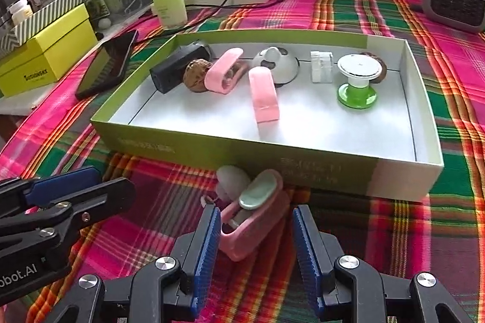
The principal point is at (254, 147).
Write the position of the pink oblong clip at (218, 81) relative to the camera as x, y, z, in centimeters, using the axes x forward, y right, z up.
(21.7, -2.9, 5.6)

